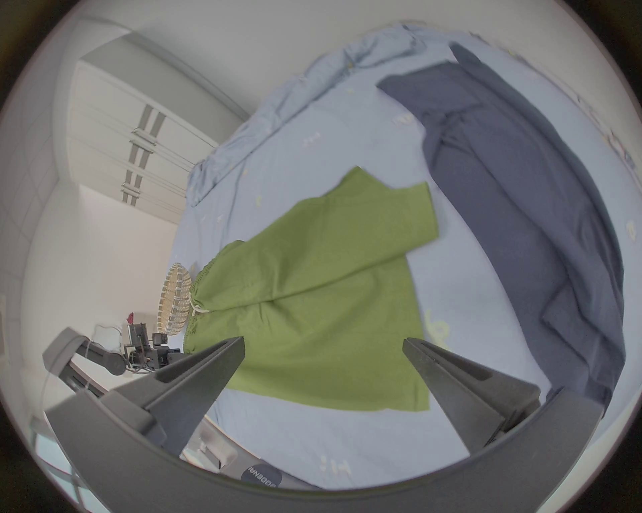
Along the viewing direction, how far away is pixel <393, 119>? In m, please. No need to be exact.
0.26 metres
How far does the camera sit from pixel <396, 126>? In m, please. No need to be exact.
0.25 metres
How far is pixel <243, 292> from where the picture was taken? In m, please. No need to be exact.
0.28 metres
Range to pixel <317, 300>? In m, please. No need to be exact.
0.23 metres
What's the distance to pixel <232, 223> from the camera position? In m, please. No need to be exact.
0.46 metres
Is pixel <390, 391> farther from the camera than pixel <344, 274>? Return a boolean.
False
